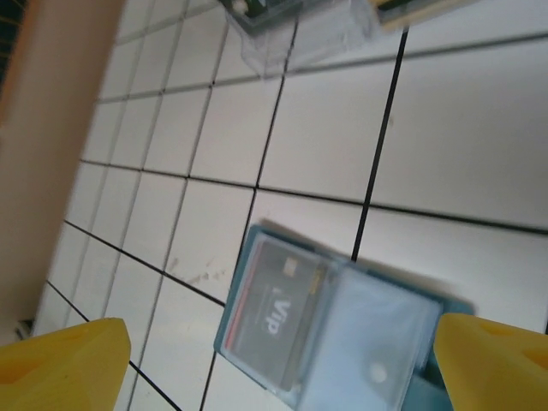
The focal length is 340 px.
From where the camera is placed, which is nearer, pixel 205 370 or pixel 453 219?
pixel 453 219

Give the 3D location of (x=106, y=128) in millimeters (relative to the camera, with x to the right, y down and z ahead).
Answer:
(-252, -121, 507)

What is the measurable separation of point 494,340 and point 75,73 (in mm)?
690

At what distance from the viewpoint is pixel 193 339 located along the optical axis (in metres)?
0.294

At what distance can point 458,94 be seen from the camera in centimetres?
19.3

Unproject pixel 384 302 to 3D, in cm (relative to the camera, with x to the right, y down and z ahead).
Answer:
(6.1, 5.1, 18.4)

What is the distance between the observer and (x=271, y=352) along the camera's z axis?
0.224 metres

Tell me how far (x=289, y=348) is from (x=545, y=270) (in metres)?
0.144

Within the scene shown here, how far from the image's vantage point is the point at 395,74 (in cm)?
22.1

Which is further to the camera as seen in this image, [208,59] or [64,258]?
[64,258]

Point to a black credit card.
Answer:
(274, 312)

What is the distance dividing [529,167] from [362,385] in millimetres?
141

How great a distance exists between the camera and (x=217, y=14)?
37.1 centimetres

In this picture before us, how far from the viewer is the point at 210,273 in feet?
0.974

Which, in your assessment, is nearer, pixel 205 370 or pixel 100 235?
pixel 205 370

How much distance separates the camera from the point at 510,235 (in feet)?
0.538

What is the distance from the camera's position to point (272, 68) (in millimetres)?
295

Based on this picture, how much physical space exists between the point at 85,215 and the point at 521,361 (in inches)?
21.15
